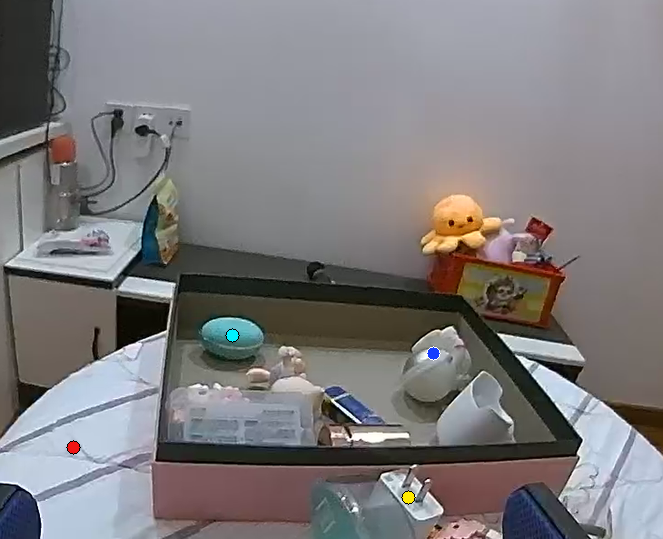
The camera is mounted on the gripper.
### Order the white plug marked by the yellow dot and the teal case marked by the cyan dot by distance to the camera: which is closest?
Going with the white plug.

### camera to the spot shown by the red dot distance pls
13 inches or so.

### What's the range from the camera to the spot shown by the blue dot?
17 inches, roughly.

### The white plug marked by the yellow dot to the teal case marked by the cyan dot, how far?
Around 9 inches.

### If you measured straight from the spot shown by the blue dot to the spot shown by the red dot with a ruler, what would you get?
They're about 11 inches apart.

